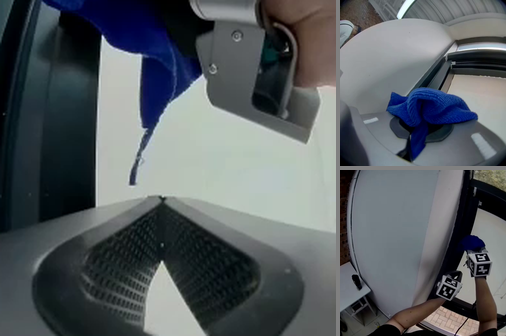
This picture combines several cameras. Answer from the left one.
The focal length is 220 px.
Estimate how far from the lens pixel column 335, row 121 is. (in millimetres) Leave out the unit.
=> 412
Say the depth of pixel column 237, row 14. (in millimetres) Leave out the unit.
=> 86
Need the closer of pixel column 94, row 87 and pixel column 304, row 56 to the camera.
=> pixel column 304, row 56
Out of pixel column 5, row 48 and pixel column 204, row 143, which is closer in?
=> pixel column 5, row 48
